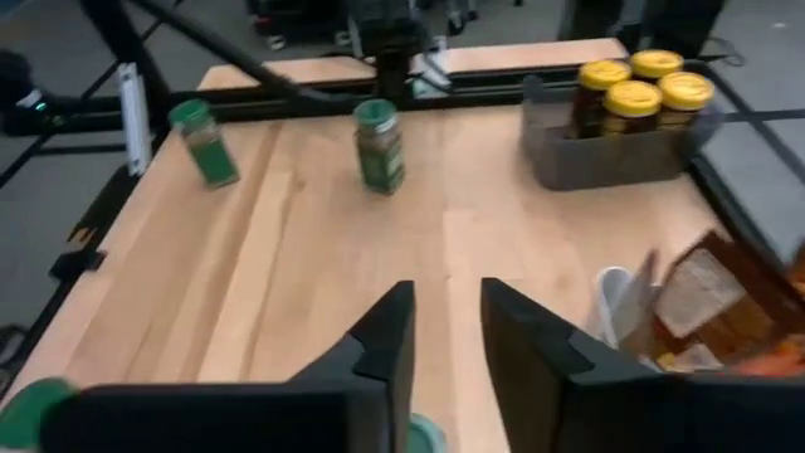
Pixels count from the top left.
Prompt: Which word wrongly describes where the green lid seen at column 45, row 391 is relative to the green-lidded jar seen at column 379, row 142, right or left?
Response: right

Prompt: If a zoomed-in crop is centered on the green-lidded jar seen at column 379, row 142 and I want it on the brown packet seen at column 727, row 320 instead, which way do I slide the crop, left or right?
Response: right

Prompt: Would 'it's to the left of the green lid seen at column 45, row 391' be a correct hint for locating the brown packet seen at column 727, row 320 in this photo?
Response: no

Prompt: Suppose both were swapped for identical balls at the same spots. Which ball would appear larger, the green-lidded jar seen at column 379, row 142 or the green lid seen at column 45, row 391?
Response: the green lid

